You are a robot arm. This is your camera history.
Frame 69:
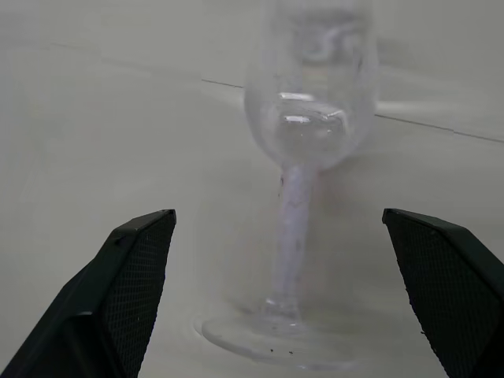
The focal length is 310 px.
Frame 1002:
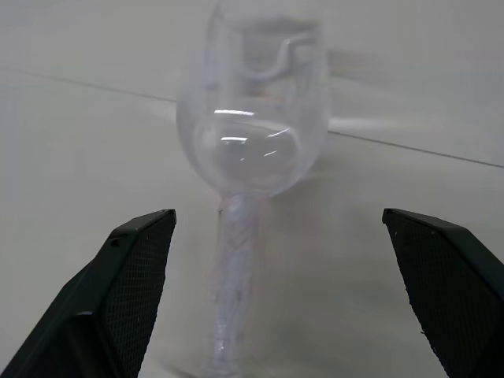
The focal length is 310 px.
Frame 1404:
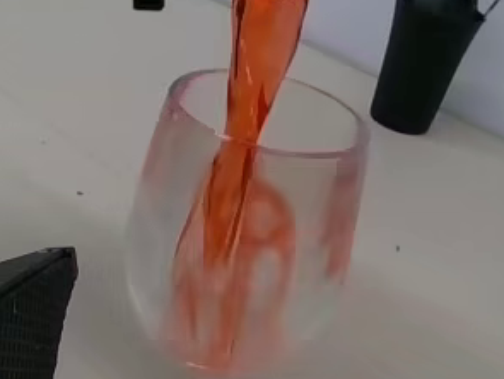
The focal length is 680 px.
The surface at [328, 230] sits nineteen centimetres from the camera.
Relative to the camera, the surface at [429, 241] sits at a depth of forty-eight centimetres.
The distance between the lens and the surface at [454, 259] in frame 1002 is seven centimetres.
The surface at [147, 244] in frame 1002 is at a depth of eight centimetres.
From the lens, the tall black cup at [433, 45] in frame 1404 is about fifty-six centimetres away.
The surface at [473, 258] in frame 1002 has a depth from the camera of seven centimetres.
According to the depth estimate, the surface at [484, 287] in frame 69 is six centimetres from the camera.
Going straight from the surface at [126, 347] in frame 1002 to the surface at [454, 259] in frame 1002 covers seven centimetres.
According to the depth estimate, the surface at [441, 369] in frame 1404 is thirty-eight centimetres from the camera.
